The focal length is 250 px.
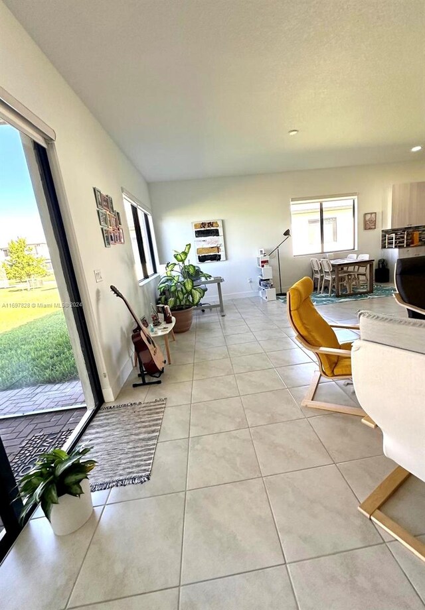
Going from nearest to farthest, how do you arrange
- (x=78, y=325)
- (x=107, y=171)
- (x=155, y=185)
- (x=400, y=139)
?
(x=78, y=325), (x=107, y=171), (x=400, y=139), (x=155, y=185)

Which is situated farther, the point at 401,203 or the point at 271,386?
the point at 401,203

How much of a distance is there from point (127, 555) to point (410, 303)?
9.98 feet

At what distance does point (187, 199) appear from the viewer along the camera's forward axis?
5578mm

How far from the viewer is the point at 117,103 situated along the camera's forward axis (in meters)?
2.47

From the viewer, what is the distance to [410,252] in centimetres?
587

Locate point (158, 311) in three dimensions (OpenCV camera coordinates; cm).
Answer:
(-80, 10, 361)

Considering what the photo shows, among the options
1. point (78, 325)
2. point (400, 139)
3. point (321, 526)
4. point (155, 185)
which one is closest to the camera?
point (321, 526)

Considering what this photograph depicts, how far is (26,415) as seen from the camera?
2018 millimetres

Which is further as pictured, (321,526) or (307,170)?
(307,170)

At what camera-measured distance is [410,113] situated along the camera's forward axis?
3.37 m

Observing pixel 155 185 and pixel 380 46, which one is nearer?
pixel 380 46

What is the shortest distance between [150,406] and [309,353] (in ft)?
5.87

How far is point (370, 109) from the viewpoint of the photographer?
10.4 feet

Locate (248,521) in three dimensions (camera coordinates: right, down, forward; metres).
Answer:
(0.17, 1.03, 1.17)

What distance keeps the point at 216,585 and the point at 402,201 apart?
7.56m

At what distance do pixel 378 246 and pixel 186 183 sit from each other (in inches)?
198

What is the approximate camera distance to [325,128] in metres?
3.61

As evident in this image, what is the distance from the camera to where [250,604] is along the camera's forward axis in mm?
894

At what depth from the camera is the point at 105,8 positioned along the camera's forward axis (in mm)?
1519

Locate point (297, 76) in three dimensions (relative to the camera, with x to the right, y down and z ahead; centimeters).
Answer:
(82, -221, 237)

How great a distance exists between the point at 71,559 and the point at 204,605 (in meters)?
0.62

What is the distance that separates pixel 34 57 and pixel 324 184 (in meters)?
5.80
